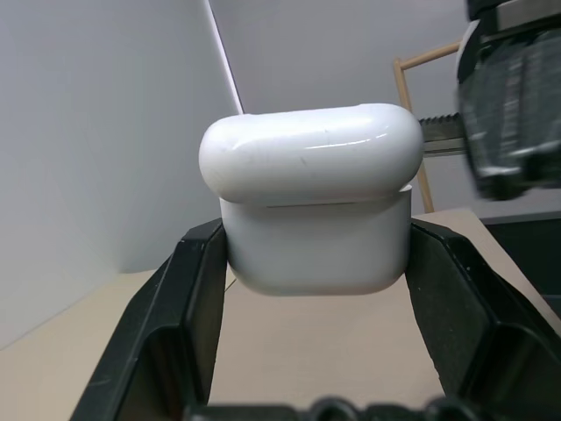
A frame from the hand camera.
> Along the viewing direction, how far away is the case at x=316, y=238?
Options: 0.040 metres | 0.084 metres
0.084 metres
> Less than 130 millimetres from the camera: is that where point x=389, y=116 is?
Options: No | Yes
Yes
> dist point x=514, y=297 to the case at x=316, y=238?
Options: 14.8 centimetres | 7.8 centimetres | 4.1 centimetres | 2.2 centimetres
4.1 centimetres
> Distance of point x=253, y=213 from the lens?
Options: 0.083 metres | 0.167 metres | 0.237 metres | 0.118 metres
0.083 metres
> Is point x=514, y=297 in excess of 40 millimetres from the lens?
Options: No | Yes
Yes
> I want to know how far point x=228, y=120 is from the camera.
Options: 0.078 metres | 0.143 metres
0.078 metres
